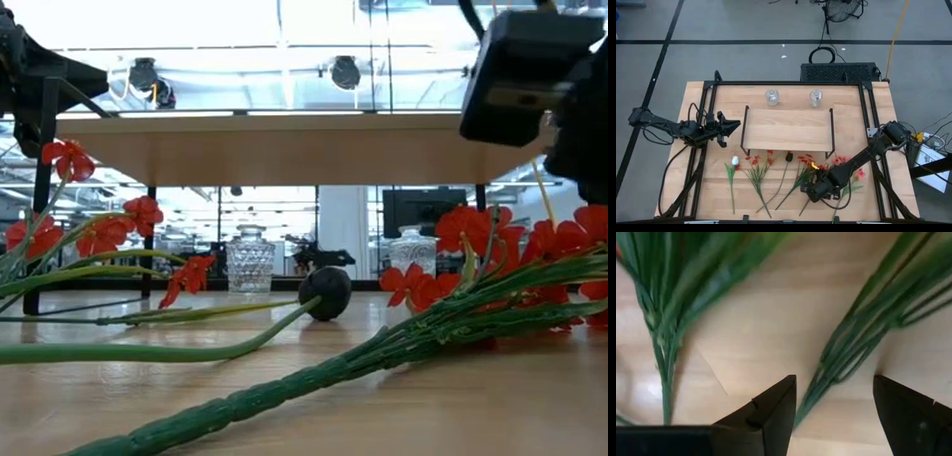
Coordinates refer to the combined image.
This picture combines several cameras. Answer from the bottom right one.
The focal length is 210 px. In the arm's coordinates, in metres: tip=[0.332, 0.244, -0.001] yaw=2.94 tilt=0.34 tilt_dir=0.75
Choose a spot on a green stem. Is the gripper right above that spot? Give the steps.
Green stem: at (820, 388)
Going straight down, the gripper lands at: (834, 381)
Offset right in the picture ≈ -0.007 m
Offset up in the picture ≈ -0.006 m
Picture right, in the arm's axes = (cos(yaw), sin(yaw)) = (cos(2.94), sin(2.94)) = (-0.980, 0.200)
Picture up, in the arm's axes = (-sin(yaw), cos(yaw)) = (-0.200, -0.980)
Move = offset right × picture right + offset up × picture up = -0.007 × (-0.980, 0.200) + (-0.006) × (-0.200, -0.980) = (0.008, 0.004) m
New position = tip + move = (0.332, 0.244) + (0.008, 0.004) = (0.340, 0.248) m
Length of the move = √(0.008² + 0.004²) = 0.009 m
Lined up (within 0.02 m)? 0.009 < 0.02, so yes
